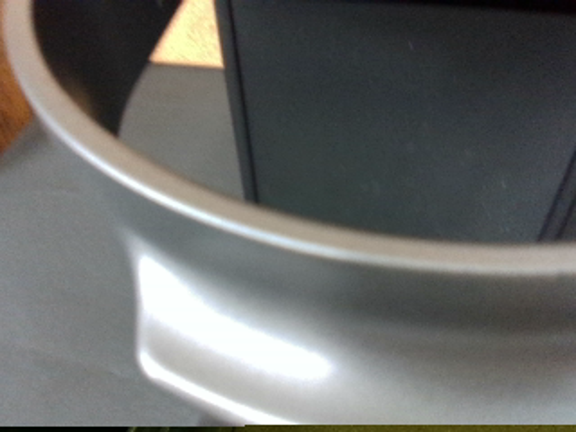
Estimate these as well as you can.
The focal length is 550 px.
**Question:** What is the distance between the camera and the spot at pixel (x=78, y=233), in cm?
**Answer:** 39.9 centimetres

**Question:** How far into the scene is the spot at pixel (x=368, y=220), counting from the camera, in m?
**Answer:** 0.220 metres

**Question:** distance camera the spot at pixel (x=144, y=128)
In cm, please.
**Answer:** 48.2 centimetres

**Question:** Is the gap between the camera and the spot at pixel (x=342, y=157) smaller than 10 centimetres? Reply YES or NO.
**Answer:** NO

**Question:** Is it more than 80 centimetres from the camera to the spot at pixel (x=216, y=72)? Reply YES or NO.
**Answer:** NO

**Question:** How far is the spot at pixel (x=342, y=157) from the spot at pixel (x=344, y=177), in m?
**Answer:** 0.010 metres

